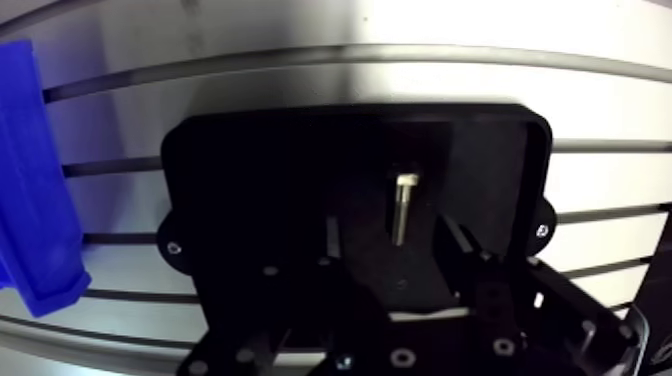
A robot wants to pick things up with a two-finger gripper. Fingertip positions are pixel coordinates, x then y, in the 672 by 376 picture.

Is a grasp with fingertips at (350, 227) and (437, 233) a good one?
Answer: Yes

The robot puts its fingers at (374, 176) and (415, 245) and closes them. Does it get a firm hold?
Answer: No

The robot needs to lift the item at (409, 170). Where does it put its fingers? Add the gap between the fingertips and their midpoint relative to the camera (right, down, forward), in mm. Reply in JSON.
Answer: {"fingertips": [[350, 211], [440, 214]], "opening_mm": 50, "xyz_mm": [40, 11, 202]}

